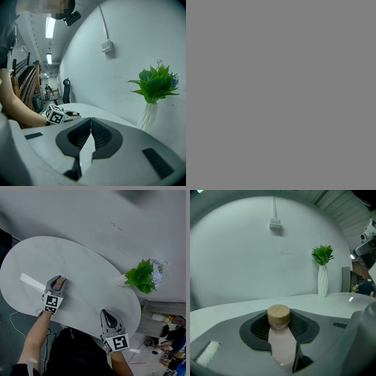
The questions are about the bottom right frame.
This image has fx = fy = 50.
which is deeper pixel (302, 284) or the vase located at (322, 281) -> pixel (302, 284)
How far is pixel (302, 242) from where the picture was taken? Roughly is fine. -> 39 cm
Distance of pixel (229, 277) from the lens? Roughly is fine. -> 28 cm
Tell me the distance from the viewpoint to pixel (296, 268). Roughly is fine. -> 40 cm
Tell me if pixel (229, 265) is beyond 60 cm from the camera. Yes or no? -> no
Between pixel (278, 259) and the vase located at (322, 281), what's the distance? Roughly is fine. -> 33 cm
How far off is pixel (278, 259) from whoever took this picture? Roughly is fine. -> 36 cm
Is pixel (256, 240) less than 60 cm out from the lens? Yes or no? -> yes
